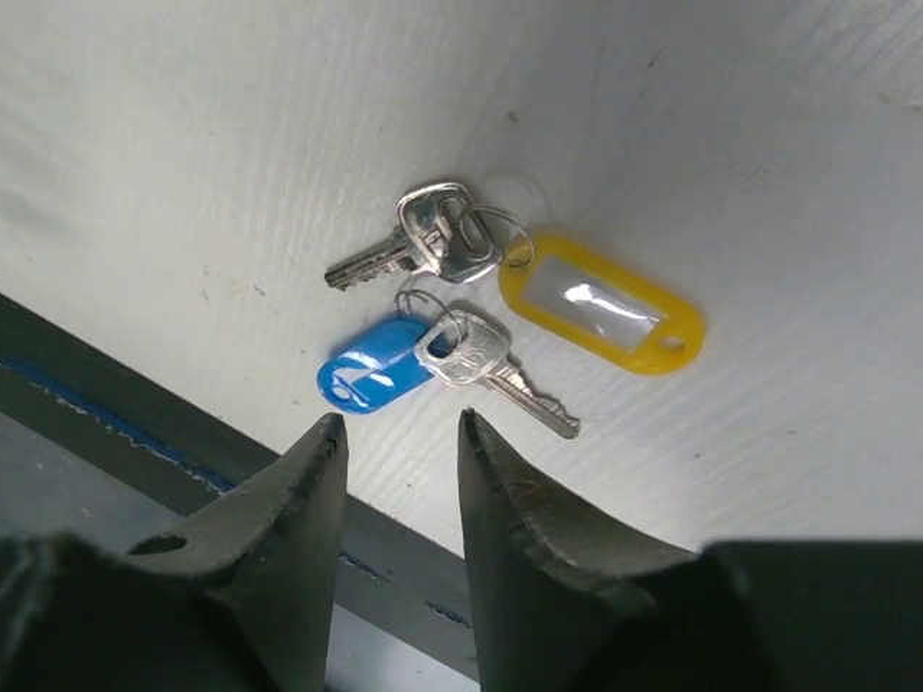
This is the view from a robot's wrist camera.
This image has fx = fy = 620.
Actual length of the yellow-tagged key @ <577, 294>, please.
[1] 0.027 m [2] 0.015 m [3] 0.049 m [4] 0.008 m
3
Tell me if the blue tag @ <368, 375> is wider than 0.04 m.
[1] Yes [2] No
2
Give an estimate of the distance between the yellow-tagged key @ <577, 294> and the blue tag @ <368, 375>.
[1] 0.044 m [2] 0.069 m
2
